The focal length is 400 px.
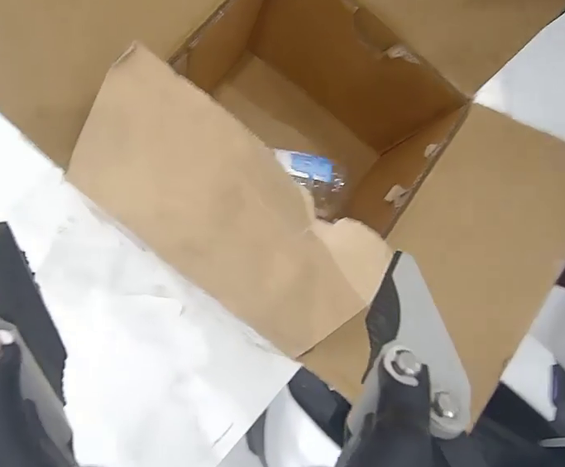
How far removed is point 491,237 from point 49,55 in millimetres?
363

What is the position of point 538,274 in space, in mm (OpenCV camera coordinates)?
(194, 32, 334)

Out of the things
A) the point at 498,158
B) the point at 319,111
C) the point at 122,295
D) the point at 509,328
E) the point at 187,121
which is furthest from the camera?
the point at 319,111

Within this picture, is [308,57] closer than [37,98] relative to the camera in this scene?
No

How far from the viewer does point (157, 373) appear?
0.43 metres

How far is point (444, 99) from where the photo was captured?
0.42m

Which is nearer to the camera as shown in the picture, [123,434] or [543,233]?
[543,233]

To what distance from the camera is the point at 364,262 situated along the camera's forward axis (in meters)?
0.28

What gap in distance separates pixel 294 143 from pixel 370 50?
5.59 inches

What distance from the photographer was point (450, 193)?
35.8 centimetres

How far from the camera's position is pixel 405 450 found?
0.247 feet

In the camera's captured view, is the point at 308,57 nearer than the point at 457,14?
No

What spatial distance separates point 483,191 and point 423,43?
0.15m

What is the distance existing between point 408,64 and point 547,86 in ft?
4.84

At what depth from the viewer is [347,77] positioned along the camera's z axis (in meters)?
0.47

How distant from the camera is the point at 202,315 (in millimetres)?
456

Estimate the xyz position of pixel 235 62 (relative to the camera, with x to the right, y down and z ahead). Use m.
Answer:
(-0.060, -0.220, 0.508)

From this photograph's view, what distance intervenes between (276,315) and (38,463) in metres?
0.25

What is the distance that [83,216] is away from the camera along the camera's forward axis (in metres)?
0.43

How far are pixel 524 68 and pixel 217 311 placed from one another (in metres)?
1.61

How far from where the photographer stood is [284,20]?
1.468ft

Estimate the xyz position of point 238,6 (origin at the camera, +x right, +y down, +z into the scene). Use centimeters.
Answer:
(-4.1, -21.4, 37.1)

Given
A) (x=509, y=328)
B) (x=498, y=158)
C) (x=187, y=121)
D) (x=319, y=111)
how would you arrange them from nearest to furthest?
(x=187, y=121)
(x=509, y=328)
(x=498, y=158)
(x=319, y=111)
